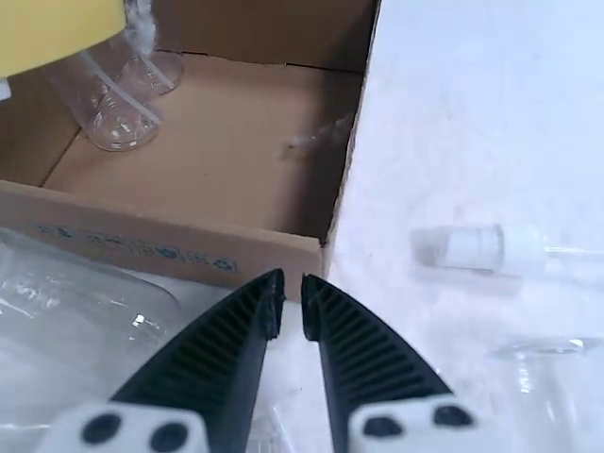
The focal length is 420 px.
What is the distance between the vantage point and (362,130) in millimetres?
226

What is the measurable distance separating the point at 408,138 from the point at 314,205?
65mm

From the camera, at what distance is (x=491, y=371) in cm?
16.3

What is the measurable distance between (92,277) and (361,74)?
0.176 meters

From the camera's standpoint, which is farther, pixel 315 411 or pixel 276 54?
pixel 276 54

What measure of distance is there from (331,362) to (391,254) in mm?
98

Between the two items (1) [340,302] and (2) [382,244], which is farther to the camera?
(2) [382,244]

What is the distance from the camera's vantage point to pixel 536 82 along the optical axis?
0.243 metres

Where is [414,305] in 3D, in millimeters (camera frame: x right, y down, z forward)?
(43, 33, 176)

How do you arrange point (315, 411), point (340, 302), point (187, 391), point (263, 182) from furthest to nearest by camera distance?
1. point (263, 182)
2. point (315, 411)
3. point (340, 302)
4. point (187, 391)

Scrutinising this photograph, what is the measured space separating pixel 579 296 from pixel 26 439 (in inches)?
8.69

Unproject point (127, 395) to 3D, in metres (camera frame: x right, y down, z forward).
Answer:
(-0.036, 0.033, 0.083)

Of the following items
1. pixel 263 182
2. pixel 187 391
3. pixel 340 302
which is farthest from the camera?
pixel 263 182

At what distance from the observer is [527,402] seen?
0.514 feet

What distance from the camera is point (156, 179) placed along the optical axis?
21.0 centimetres

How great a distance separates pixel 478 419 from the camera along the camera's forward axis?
7.6 centimetres

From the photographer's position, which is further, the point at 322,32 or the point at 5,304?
the point at 322,32

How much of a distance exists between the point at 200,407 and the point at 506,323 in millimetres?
135

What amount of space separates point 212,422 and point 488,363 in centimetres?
12.2

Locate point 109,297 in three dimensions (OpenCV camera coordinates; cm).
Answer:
(-8.3, 2.9, 17.6)

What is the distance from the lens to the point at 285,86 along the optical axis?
0.242 meters

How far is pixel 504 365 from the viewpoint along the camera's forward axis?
16.3 cm

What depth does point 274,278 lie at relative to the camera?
5.14 inches
